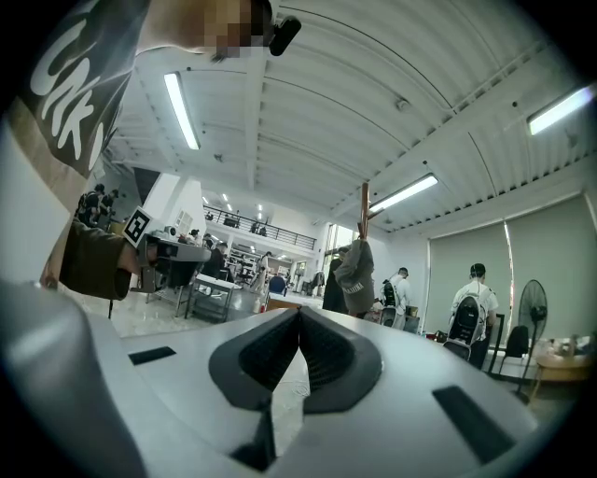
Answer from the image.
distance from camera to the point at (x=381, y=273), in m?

3.70 m.

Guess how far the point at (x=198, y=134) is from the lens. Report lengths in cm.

174 cm.

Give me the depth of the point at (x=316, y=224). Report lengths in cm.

611 cm.

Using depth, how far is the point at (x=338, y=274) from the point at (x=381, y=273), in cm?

401 cm.

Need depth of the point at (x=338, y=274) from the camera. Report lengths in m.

0.51 m.

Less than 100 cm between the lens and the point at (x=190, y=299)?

No.

